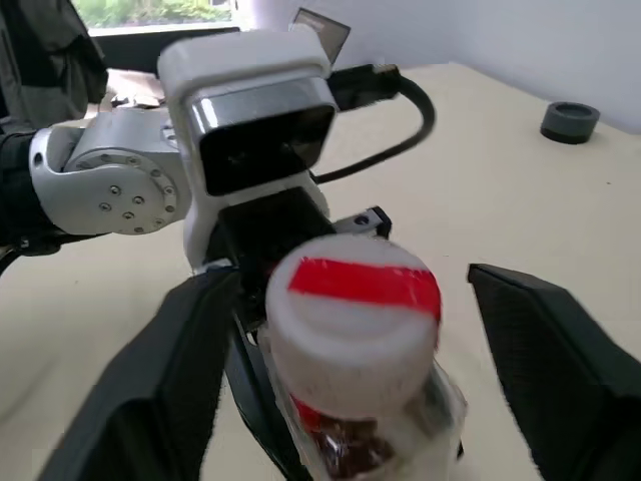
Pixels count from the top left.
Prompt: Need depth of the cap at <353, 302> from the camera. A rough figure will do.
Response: 9 cm

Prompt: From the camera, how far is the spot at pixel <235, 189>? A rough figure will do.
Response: 14 cm

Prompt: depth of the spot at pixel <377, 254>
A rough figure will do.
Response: 10 cm

